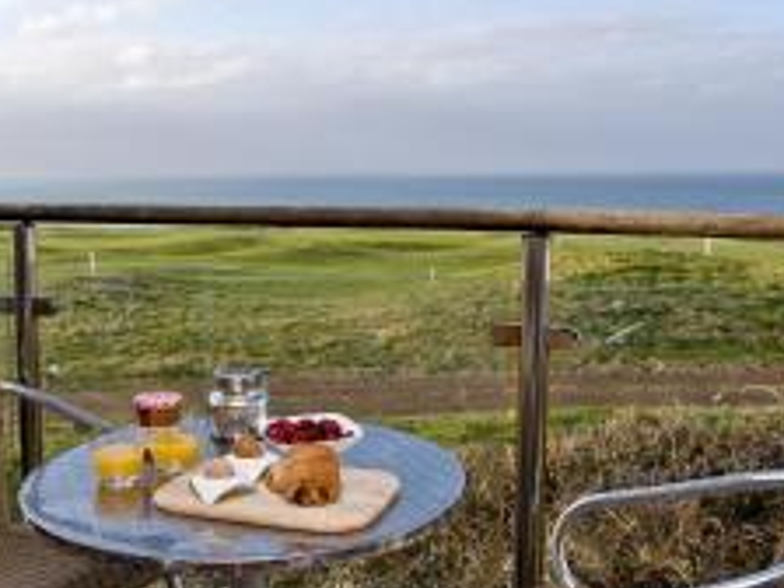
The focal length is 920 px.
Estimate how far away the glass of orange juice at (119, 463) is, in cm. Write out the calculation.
Opposite edges: (93, 466), (146, 466)
Actual size: about 9.4 cm
Size in pixels = 146 - 93 = 53 px
Depth = focal length * actual size / size in pixels = 920 * 9.4 / 53 = 163.2 cm
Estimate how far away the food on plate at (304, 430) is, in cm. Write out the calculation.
Opposite edges: (264, 431), (356, 427)
Actual size: about 17.5 cm
Size in pixels = sqrt((356 - 264)^2 + (431 - 427)^2) = 92 px
Depth = focal length * actual size / size in pixels = 920 * 17.5 / 92 = 175.0 cm
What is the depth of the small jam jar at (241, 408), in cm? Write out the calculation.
Opposite edges: (231, 364), (231, 441)
Actual size: about 16.2 cm
Size in pixels = 441 - 364 = 77 px
Depth = focal length * actual size / size in pixels = 920 * 16.2 / 77 = 193.6 cm
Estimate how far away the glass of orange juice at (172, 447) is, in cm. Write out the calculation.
Opposite edges: (147, 451), (200, 451)
Actual size: about 9.9 cm
Size in pixels = 200 - 147 = 53 px
Depth = focal length * actual size / size in pixels = 920 * 9.9 / 53 = 171.8 cm
